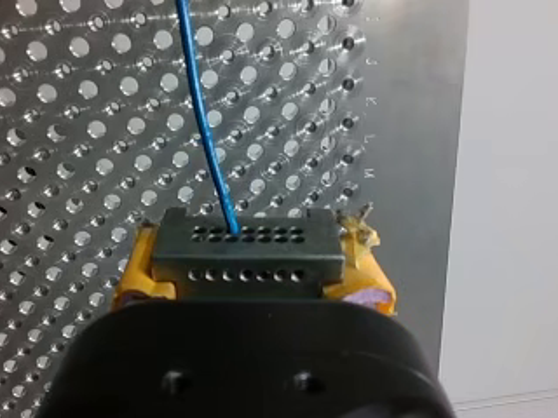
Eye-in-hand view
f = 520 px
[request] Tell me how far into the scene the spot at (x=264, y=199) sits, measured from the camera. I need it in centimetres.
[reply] 32.3
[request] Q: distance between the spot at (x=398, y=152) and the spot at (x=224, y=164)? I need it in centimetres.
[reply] 10.6
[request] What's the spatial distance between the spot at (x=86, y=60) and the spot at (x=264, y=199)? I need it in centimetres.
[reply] 12.7
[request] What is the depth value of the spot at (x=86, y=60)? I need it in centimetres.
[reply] 26.9
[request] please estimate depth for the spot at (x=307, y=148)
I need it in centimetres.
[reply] 31.5
